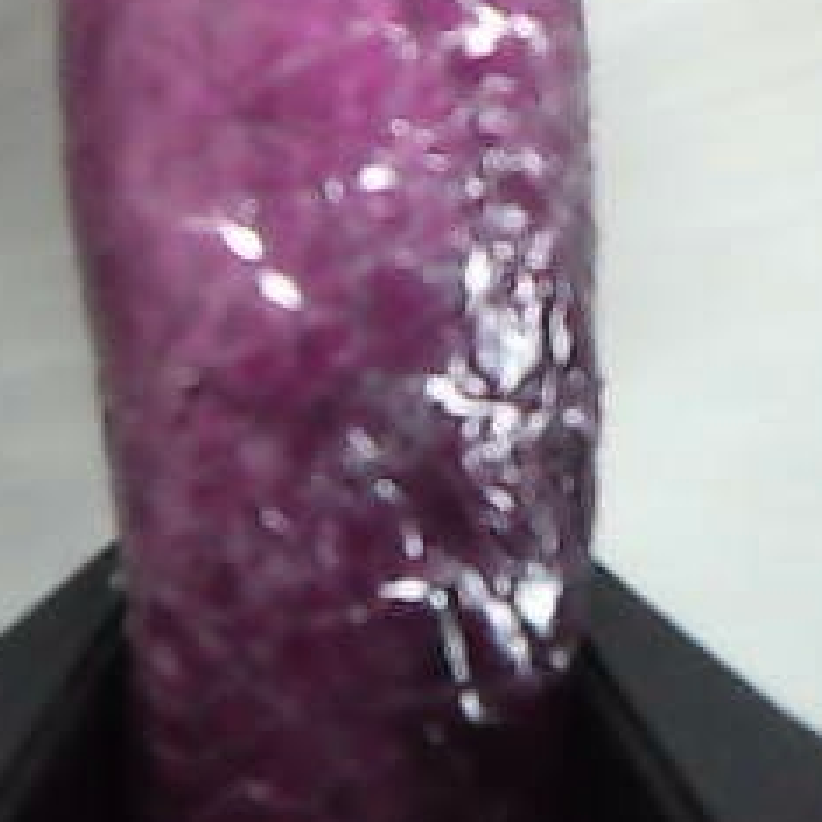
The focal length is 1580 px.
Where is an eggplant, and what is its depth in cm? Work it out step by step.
Pixel: (334, 362)
Endpoints: (104, 396), (597, 376)
Size in the image = √((597 − 104)² + (396 − 376)²) = 493 px
Real size ≈ 3.0 cm
Depth = focal length × real size / size in the image = 1580 × 3.0 / 493 = 9.6 cm
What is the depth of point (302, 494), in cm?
9.0
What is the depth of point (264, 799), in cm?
9.4
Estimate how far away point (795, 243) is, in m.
0.197
